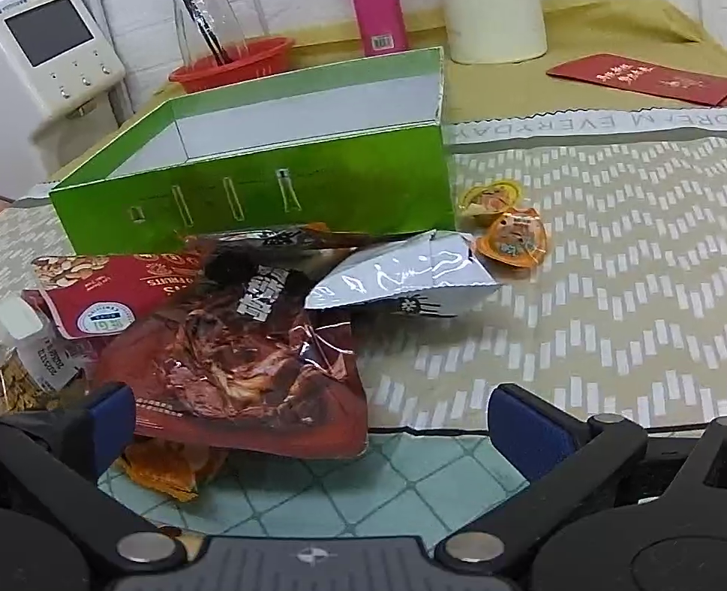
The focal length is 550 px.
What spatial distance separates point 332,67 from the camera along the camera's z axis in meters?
0.476

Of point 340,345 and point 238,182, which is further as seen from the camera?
point 238,182

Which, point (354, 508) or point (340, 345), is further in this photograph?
point (340, 345)

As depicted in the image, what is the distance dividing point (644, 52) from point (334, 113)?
0.407 m

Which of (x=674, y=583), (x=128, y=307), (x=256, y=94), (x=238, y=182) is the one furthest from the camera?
(x=256, y=94)

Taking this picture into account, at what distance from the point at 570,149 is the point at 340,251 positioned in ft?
0.744

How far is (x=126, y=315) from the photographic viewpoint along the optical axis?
24.1 centimetres

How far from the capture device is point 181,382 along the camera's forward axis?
0.666 ft

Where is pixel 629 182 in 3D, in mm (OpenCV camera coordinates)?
(178, -71, 337)

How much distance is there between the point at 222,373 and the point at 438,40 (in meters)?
0.679

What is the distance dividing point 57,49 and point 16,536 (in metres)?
0.912

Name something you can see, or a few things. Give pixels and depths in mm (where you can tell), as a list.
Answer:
- red nut bag [112,285]: 259 mm
- silver-white packet [404,278]: 231 mm
- red envelope [648,79]: 493 mm
- dark red meat pouch [239,368]: 211 mm
- white water dispenser [14,60]

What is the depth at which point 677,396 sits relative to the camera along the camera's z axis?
0.196 m

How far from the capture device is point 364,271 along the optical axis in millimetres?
238

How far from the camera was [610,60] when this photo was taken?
55.9 centimetres

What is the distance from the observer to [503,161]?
0.399m

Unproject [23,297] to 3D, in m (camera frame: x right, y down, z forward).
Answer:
(-0.170, 0.004, 0.245)

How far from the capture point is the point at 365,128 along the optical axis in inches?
19.89
